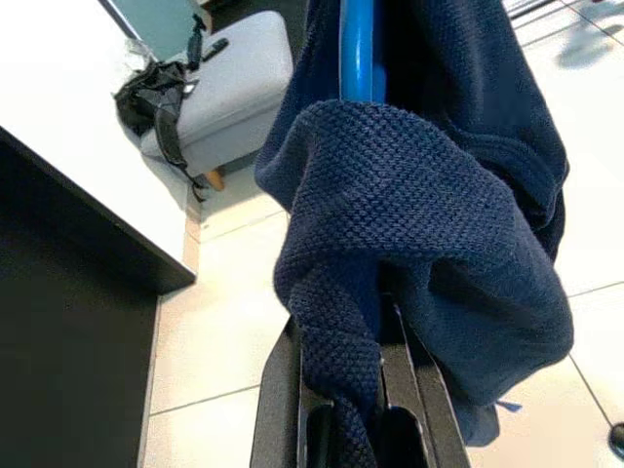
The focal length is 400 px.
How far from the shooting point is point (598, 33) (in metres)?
1.272

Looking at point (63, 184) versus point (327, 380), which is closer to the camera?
point (327, 380)

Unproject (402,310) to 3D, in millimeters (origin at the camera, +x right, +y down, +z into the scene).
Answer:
(19, 17, 86)

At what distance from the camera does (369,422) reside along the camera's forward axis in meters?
0.066

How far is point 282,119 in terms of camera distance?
0.414ft

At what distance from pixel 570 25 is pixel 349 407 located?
5.579ft

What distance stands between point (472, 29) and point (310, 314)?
0.256 feet

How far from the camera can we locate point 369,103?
69 mm

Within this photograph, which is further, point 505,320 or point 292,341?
point 505,320

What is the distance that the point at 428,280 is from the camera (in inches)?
3.26

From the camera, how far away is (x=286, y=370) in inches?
2.78

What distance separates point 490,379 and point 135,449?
1.124 meters

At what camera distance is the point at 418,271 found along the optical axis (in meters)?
0.077

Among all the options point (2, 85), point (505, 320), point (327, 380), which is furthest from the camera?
point (2, 85)

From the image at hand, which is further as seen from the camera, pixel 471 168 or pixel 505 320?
pixel 505 320

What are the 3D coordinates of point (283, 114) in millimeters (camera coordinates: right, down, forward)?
(-10, -38, 126)

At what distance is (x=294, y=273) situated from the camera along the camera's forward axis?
0.073 m

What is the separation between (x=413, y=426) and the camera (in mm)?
63

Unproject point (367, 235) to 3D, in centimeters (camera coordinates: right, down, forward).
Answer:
(0.8, 0.0, 6.5)

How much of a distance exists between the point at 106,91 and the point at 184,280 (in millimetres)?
633

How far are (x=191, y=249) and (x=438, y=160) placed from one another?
1347 millimetres

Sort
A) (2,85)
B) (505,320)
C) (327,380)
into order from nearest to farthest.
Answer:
(327,380)
(505,320)
(2,85)

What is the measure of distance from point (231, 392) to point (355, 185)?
42.28 inches
